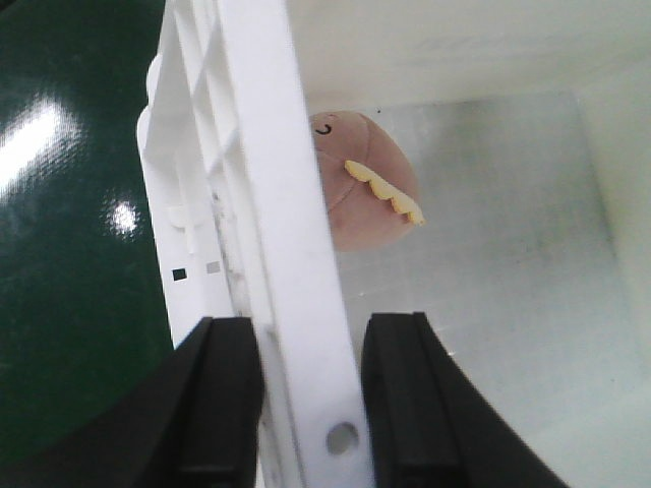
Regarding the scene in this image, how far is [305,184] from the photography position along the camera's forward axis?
10.3cm

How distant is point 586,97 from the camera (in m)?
0.445

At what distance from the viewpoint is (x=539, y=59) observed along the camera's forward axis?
36.2 cm

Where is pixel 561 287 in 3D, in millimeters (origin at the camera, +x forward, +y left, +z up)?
(412, -203, -55)

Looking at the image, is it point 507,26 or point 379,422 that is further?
point 507,26

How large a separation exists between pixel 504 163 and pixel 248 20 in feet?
1.133

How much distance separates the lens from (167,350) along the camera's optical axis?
0.352 metres

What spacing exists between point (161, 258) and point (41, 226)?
0.107 metres

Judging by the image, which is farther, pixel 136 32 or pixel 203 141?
pixel 136 32

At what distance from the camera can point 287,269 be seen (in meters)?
0.096

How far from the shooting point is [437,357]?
9.2 centimetres

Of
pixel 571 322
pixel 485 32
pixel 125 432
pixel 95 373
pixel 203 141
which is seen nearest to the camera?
pixel 125 432

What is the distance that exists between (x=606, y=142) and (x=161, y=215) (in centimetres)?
37.0

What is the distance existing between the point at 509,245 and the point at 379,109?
0.148 metres

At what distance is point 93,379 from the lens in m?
0.353

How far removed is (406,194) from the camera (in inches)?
11.26

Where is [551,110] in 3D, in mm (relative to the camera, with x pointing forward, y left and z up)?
(439, -207, 95)

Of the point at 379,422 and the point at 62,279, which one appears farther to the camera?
the point at 62,279

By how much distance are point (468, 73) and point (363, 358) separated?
0.299 m

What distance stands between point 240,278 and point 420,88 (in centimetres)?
27.1

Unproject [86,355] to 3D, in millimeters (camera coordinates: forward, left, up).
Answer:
(355, 159, -95)

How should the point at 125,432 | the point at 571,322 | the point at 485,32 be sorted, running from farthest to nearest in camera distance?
the point at 571,322, the point at 485,32, the point at 125,432

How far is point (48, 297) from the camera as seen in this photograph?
36.5 cm
